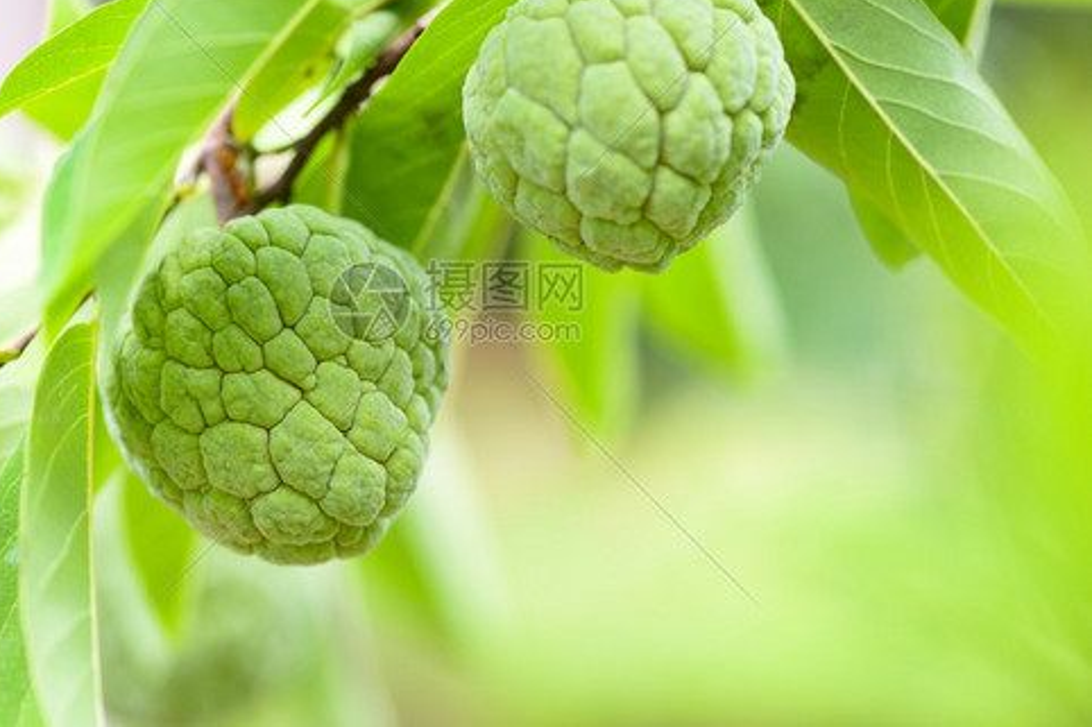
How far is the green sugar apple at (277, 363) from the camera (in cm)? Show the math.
Edges: (288, 205), (288, 565)
True size ≈ 6.7 cm
Size in the image = 565 - 205 = 360 px
Focal length ≈ 3050 px
Distance = focal length × true size / size in the image = 3050 × 6.7 / 360 = 56.8 cm
